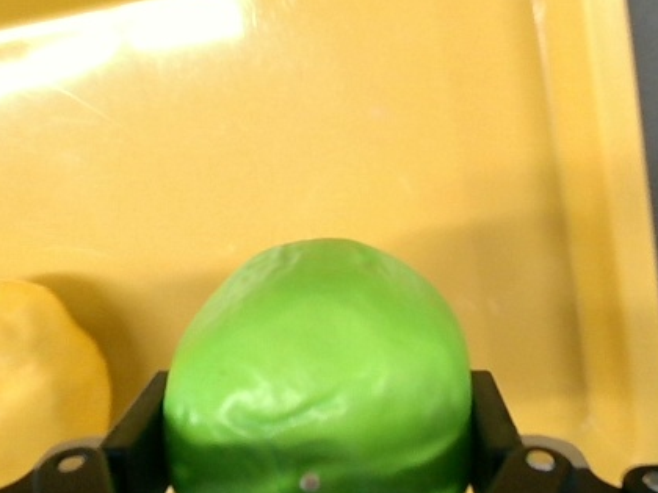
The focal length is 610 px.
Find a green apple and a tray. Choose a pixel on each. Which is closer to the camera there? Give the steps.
Green apple: at (320, 387), depth: about 11.4 cm
Tray: at (375, 50), depth: about 24.4 cm
Depths: 11.4 < 24.4
Closer: green apple
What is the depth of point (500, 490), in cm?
10.2
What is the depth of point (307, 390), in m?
0.11
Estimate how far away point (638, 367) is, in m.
0.23
